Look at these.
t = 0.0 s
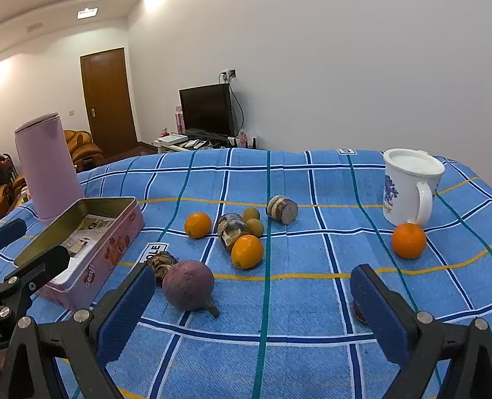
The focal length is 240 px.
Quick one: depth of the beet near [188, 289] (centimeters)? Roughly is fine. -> Maybe 19cm.
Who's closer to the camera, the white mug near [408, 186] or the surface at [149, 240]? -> Should be the white mug near [408, 186].
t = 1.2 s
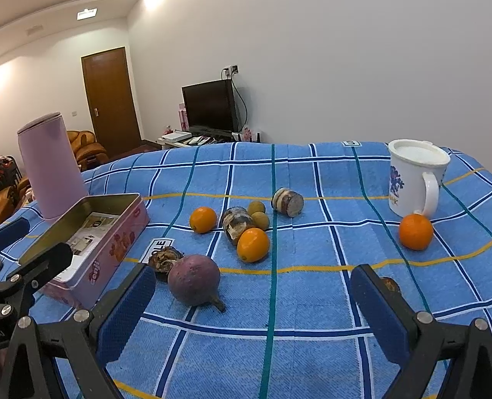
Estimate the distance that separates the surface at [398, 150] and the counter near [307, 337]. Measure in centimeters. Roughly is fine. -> 27cm or so.
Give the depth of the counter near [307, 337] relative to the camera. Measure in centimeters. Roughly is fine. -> Estimated at 17cm.
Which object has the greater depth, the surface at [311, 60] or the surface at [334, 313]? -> Farther: the surface at [311, 60]
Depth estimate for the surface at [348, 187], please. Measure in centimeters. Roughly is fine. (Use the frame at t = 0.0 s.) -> That's 38cm.
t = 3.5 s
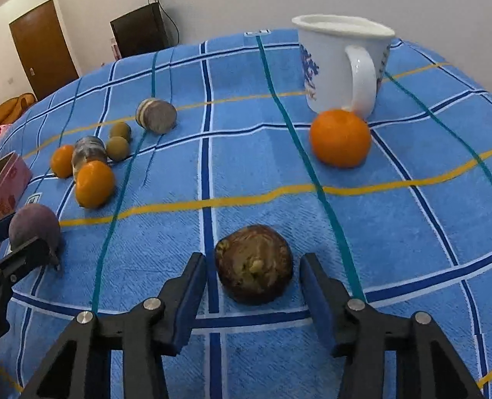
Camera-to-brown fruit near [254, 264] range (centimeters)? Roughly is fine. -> 10cm.
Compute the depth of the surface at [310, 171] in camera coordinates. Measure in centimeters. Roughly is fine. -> Somewhere near 16cm.
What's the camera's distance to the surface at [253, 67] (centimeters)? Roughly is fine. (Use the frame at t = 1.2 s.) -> Estimated at 157cm.
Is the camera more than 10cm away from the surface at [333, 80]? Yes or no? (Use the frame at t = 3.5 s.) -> yes
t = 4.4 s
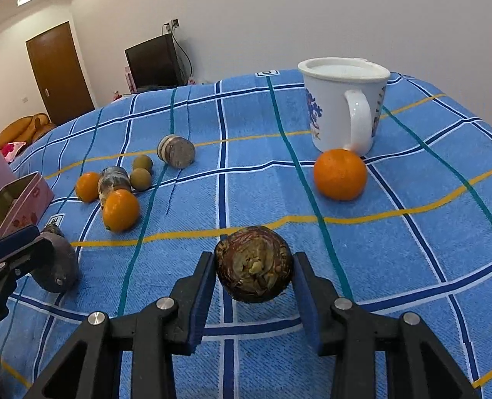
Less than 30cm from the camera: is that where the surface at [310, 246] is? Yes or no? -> yes
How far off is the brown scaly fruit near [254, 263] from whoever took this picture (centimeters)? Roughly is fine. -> Looks like 11cm.
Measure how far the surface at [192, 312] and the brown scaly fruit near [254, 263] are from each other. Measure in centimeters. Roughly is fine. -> 4cm or so.
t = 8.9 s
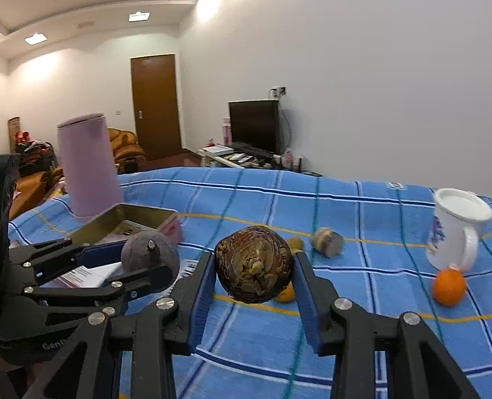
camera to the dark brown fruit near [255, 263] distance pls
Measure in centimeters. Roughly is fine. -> Its depth is about 10cm.
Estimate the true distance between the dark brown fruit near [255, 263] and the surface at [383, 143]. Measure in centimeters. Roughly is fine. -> roughly 135cm
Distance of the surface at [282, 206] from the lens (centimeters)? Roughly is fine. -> Maybe 41cm.
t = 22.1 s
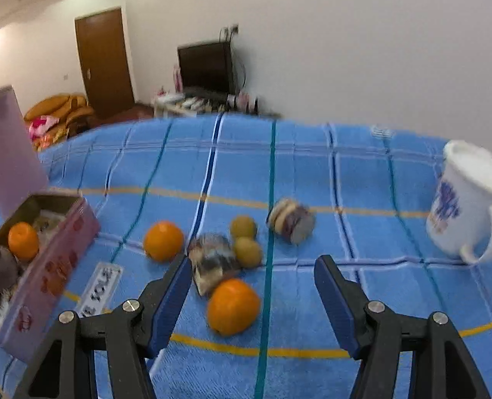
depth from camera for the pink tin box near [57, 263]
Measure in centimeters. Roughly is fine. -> Depth: 17cm.
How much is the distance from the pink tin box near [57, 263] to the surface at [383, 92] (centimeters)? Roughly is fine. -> Just about 127cm.
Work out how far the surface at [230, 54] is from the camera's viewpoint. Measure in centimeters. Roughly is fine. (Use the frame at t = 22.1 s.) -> I'd estimate 146cm.
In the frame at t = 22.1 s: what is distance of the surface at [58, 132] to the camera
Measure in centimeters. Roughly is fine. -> Approximately 222cm.
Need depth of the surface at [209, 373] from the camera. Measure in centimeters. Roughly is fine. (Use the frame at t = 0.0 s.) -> 15cm from the camera.
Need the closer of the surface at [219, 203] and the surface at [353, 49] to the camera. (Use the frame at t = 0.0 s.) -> The nearer one is the surface at [219, 203].
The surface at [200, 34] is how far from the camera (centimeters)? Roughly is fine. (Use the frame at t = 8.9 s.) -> It's 283cm away.
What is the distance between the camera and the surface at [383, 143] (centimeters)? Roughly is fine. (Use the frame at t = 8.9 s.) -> It's about 116cm away.
